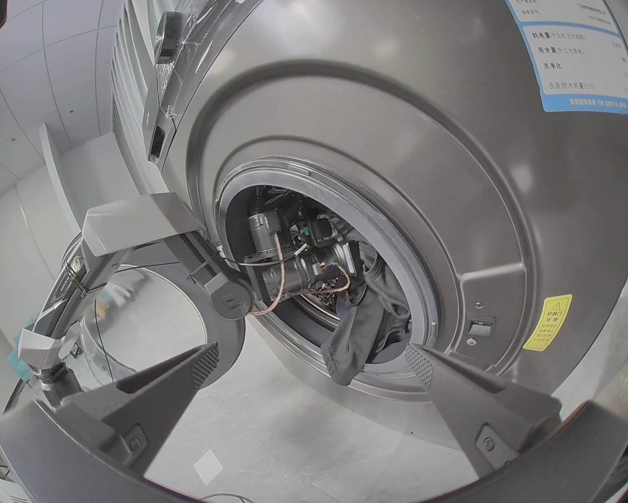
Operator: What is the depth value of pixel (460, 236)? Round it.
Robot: 0.10 metres
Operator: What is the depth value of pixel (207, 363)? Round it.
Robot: 0.09 metres
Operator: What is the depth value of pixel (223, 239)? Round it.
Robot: 0.31 metres
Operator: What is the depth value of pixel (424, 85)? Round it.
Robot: 0.07 metres
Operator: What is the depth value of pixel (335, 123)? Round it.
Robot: 0.11 metres
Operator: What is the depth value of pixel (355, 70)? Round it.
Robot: 0.08 metres
